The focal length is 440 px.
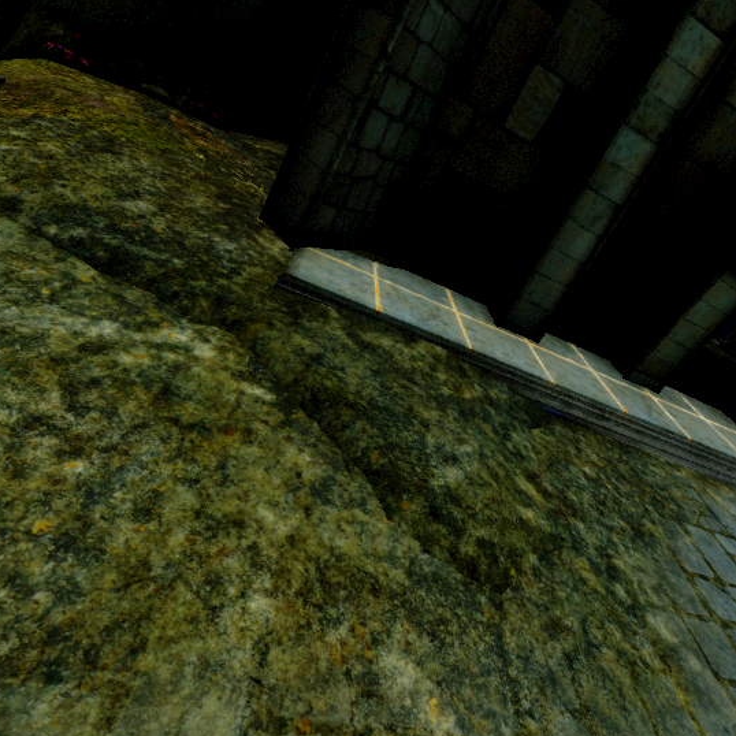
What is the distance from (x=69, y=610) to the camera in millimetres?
1712

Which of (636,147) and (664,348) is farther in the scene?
(664,348)

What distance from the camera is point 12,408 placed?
2.29 meters

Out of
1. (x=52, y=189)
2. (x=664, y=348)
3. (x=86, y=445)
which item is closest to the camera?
(x=86, y=445)

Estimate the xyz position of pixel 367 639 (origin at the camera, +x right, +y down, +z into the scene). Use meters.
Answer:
(0.00, 1.29, 2.07)

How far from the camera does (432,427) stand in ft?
11.5

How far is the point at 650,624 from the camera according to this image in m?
2.93

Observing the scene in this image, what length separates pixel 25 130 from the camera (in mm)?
4437

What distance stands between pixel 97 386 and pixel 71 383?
125 mm

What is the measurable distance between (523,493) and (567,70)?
475cm

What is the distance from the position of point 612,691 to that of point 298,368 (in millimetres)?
2803

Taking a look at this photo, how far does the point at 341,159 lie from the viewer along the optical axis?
4525 millimetres

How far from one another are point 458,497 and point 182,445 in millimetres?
1790

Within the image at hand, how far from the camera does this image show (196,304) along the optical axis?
363cm

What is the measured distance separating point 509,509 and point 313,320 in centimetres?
233

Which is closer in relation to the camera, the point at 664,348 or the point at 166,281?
the point at 166,281

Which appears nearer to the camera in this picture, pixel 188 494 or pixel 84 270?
pixel 188 494

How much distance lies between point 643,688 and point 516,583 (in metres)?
0.88

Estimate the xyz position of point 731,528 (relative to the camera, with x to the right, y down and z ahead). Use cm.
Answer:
(399, 176, 461)

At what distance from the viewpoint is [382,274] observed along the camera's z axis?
5.45 m

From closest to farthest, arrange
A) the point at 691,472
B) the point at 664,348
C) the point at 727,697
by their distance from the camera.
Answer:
the point at 727,697 → the point at 691,472 → the point at 664,348

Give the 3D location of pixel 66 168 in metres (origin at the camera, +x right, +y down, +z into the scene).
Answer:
(-2.81, -1.86, 4.24)

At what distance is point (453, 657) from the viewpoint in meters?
2.18
